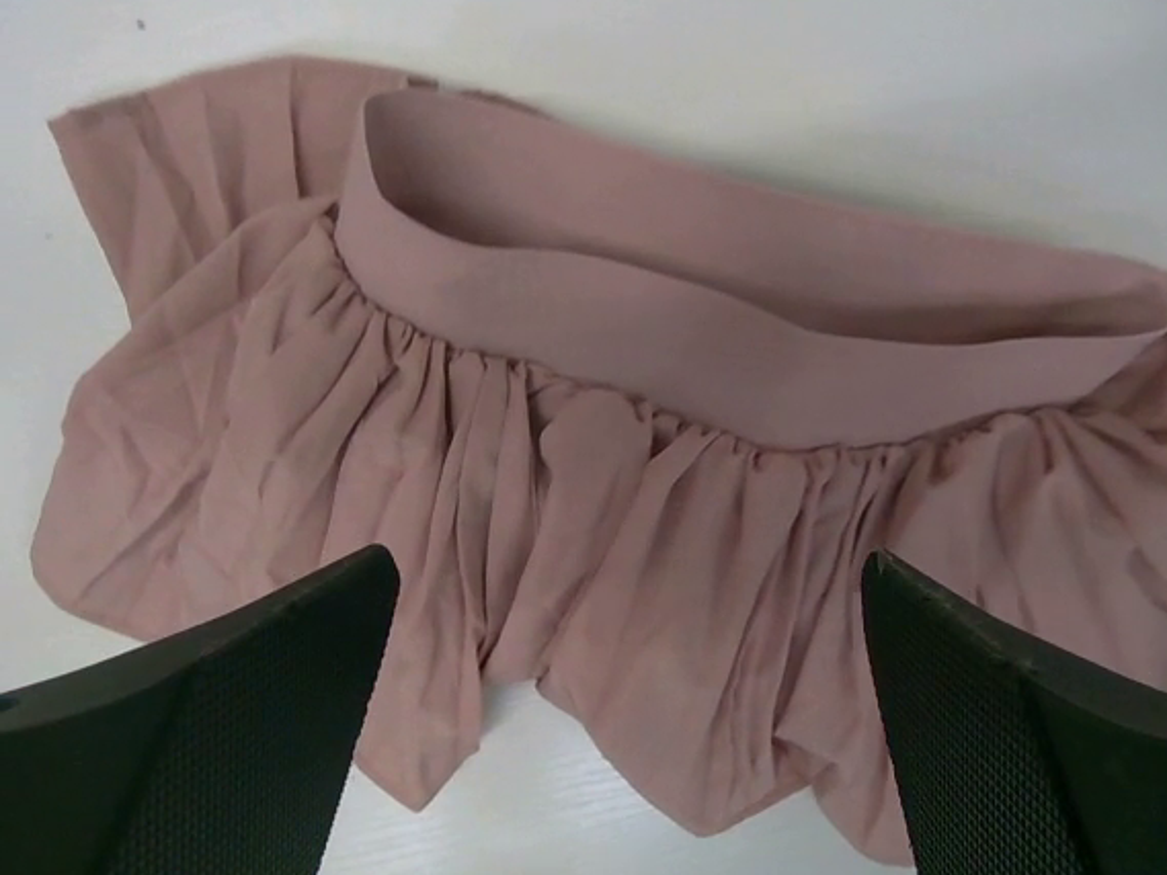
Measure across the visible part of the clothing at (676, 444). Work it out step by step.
Physical size ~ 19.5 cm
Endpoints: (636, 789), (708, 170)
Size in the image = sqrt((708 - 636)**2 + (789 - 170)**2) = 623 px
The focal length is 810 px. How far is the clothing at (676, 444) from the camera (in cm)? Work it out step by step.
Distance = focal length * physical size / size in the image = 810 * 19.5 / 623 = 25.4 cm
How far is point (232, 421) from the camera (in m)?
0.23
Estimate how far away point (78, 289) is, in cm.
28.3
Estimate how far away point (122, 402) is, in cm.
23.9
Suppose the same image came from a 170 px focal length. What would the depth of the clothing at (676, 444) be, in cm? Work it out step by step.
Distance = focal length * physical size / size in the image = 170 * 19.5 / 623 = 5.3 cm
